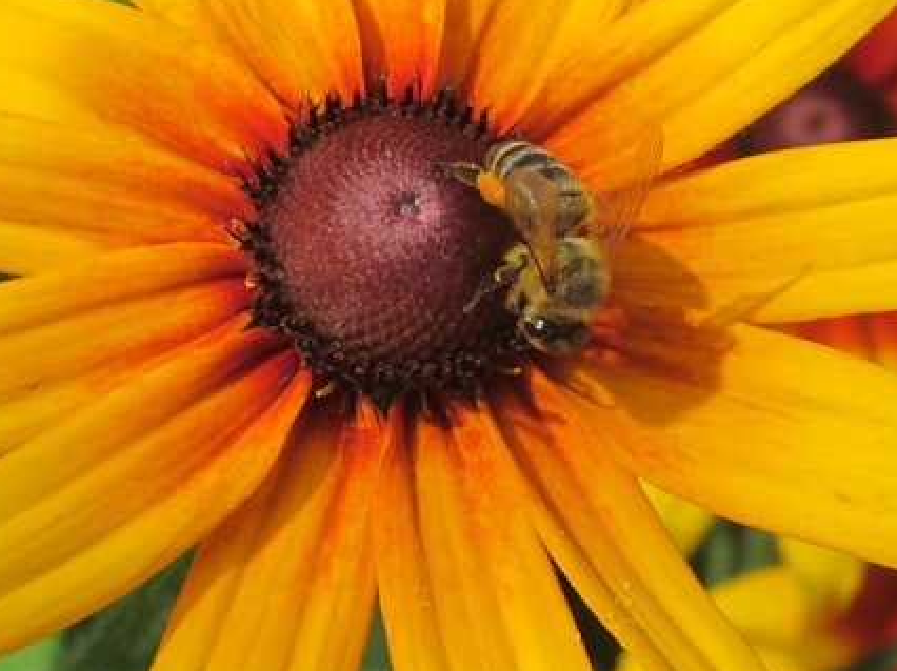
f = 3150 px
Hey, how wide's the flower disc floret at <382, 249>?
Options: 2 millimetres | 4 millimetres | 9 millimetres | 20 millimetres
20 millimetres
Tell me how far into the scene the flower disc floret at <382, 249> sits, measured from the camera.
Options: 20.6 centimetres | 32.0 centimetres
20.6 centimetres
